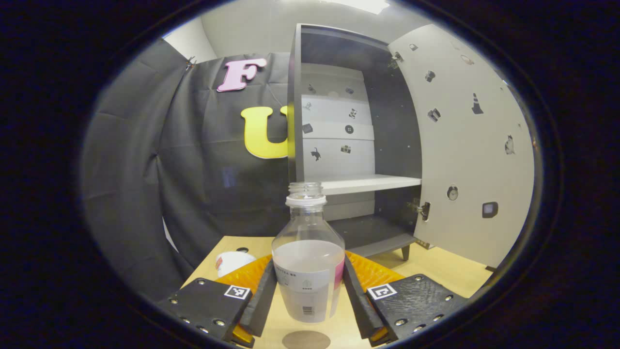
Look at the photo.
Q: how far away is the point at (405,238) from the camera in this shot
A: It's roughly 376 millimeters from the lens.
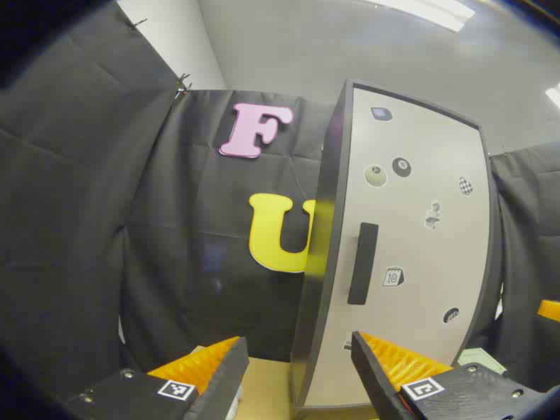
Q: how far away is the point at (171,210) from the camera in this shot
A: It's roughly 838 millimeters from the lens.
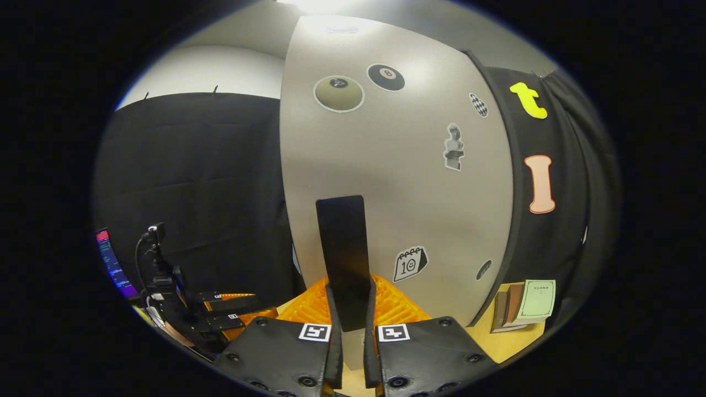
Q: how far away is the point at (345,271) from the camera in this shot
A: It's roughly 116 millimeters from the lens.
